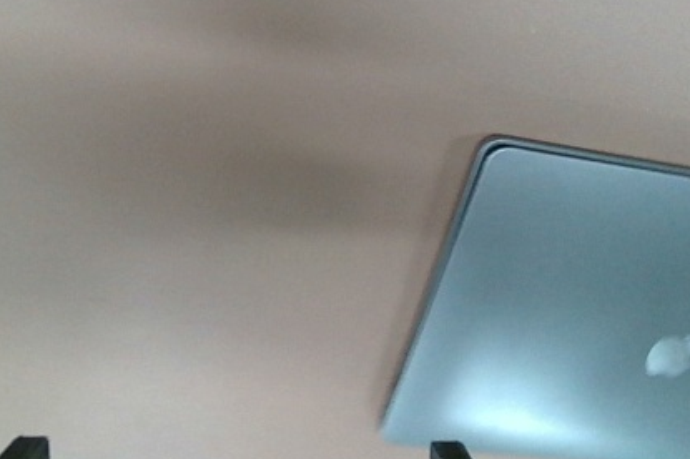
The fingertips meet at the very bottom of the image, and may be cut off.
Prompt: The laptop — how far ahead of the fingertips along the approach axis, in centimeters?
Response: 20.4 centimeters

